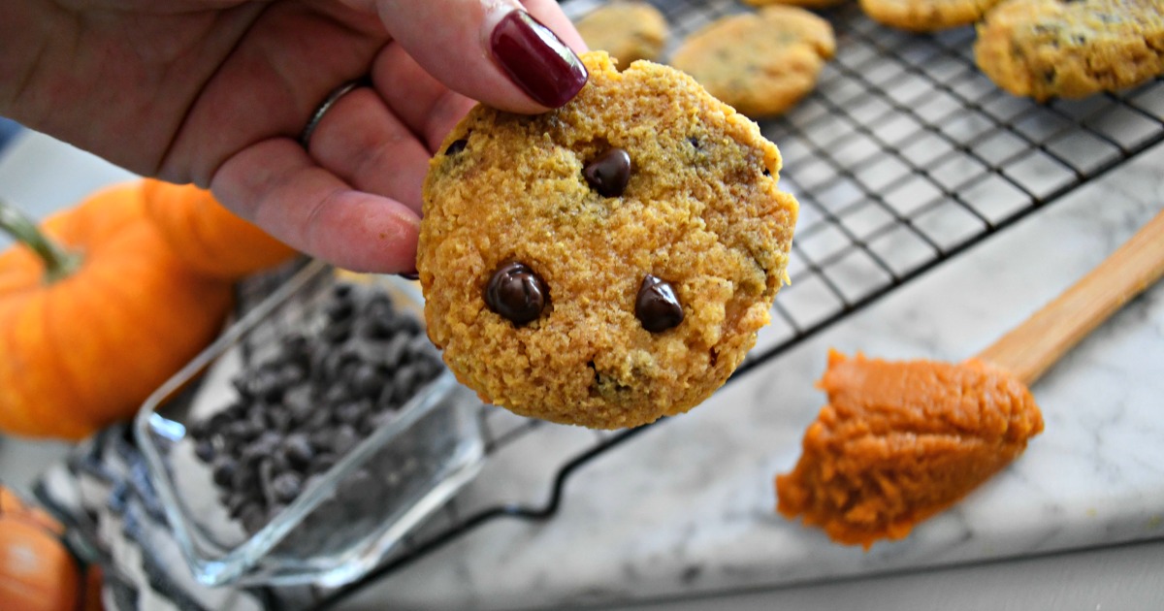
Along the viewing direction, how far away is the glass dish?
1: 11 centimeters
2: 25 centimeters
2
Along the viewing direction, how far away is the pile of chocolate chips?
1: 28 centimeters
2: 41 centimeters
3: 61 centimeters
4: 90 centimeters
1
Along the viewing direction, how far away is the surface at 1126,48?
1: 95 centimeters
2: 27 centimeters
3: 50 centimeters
2
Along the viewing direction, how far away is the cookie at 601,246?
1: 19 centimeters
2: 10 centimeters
1
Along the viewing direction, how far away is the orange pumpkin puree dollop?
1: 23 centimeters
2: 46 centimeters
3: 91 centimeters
1
